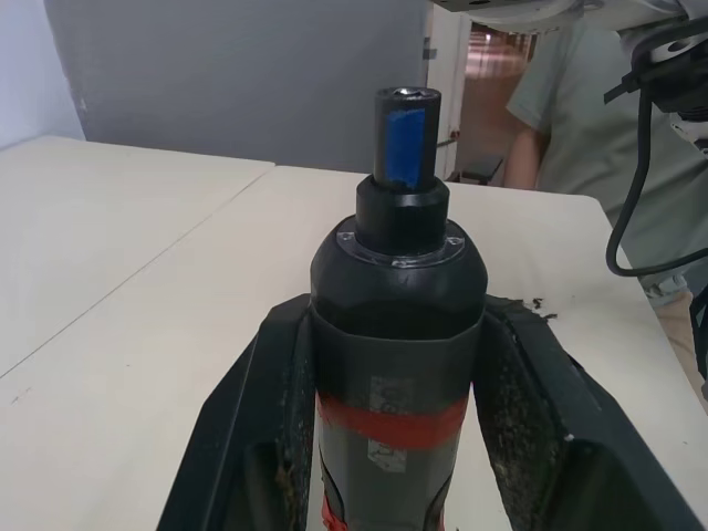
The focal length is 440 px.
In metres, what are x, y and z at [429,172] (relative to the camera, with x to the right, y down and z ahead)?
(0.012, -0.015, 0.071)

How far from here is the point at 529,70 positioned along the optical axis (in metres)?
0.830

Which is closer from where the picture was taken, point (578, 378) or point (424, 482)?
point (578, 378)

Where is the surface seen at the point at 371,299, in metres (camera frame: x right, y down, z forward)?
(0.003, 0.005, 0.072)

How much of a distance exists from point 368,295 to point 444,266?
0.013m

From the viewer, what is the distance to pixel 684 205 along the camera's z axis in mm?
782

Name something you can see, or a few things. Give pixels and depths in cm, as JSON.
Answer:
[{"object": "green shirt", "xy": [575, 123], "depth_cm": 78.7}]

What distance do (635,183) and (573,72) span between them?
0.652 metres

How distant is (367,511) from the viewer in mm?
94

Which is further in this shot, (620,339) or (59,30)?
(59,30)

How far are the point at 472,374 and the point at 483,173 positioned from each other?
880 mm

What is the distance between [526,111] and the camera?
84.5cm

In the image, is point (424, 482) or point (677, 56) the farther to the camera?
point (677, 56)

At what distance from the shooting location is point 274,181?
51.2cm

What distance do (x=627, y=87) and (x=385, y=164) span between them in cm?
18.7

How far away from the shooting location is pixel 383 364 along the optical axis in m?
0.075

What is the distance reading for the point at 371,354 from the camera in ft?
0.245

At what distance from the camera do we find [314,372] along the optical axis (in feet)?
0.277
